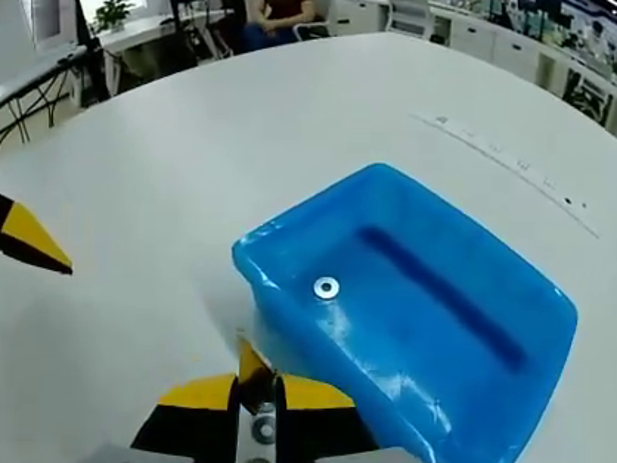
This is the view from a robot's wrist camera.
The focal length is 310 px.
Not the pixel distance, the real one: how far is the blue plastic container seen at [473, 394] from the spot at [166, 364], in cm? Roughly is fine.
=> About 18 centimeters
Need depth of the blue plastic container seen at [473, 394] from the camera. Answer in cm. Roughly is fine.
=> About 15 centimeters
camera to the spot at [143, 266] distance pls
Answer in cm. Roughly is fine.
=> About 21 centimeters
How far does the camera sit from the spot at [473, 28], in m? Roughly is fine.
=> About 1.62 meters
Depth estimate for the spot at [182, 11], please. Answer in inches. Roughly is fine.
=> About 63 inches
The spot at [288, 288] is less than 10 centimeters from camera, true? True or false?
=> False
